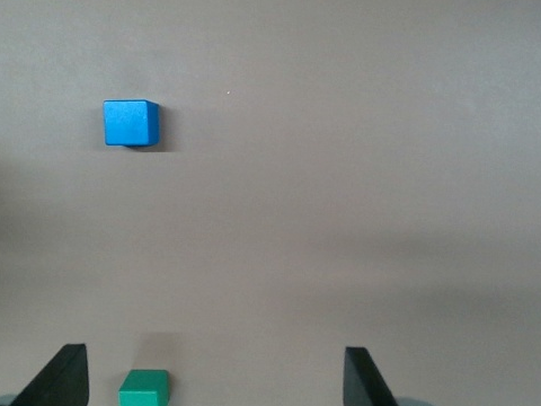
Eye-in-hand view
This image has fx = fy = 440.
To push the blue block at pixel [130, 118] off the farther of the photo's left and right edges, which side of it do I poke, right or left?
Left.

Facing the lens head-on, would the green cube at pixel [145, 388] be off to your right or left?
Right.

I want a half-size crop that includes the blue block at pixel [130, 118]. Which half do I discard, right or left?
Right.

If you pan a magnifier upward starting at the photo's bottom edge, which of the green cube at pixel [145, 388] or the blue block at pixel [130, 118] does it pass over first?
The green cube.

